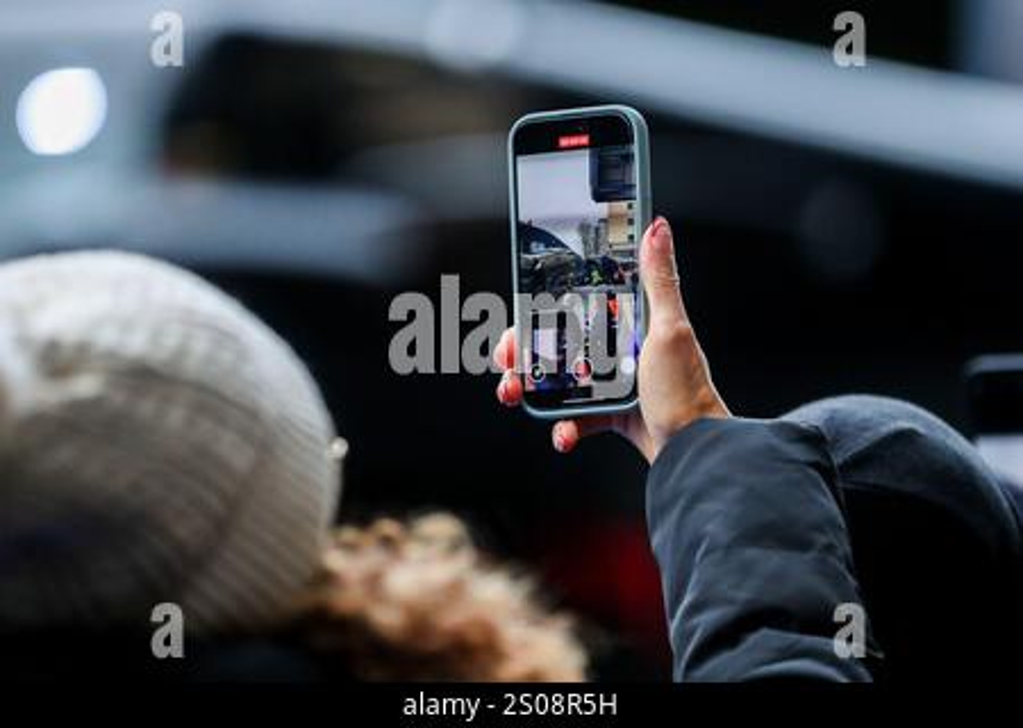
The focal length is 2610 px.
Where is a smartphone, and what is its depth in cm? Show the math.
Pixel: (578, 258)
Endpoints: (576, 415), (580, 110)
Size in pixels = √((580 - 576)² + (415 - 110)²) = 305 px
True size ≈ 14.8 cm
Depth = focal length × true size / size in pixels = 2610 × 14.8 / 305 = 126.6 cm
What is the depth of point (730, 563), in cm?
101.9
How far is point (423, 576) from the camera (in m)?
1.004
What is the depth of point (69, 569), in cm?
92.7
